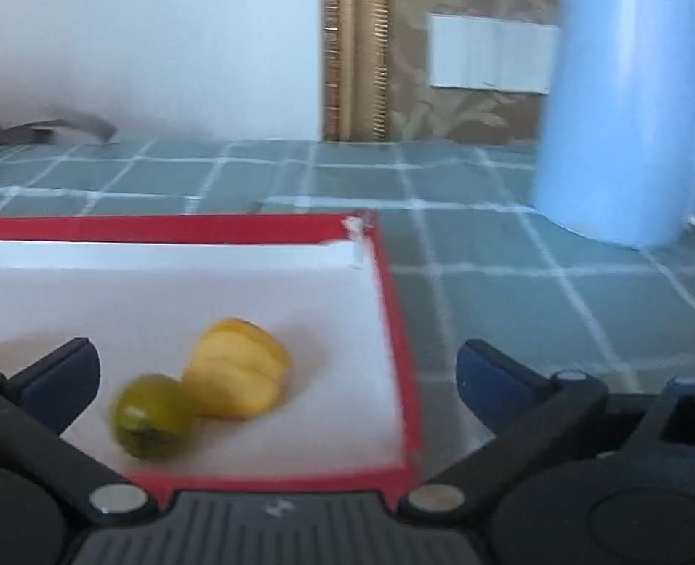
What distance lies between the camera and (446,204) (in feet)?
1.45

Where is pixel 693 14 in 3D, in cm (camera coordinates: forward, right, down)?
(31.3, 27.2, -18.6)

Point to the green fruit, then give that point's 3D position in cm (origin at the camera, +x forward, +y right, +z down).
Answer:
[156, 417], at (18.3, -6.7, 5.0)

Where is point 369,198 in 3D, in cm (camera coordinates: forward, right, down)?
(45.0, 1.9, -6.9)

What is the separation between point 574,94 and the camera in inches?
15.14

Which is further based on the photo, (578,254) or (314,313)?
(578,254)

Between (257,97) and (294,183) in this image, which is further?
(257,97)

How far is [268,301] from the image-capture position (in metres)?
0.30

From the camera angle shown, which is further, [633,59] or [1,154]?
[1,154]

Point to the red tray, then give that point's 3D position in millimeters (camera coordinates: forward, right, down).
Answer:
(407,391), at (199, 23, 41)

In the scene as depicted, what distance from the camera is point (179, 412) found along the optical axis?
19.0 cm

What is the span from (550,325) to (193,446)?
0.664 ft

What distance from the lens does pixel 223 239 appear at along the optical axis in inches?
12.63

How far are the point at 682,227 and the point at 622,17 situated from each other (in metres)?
0.18

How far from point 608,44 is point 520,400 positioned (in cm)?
35.5

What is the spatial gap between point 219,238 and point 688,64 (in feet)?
1.20

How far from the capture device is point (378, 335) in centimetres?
26.4

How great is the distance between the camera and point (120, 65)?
677 millimetres

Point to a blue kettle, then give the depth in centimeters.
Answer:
(636, 100), 35.3 centimeters

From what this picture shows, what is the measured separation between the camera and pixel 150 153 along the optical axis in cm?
53.5
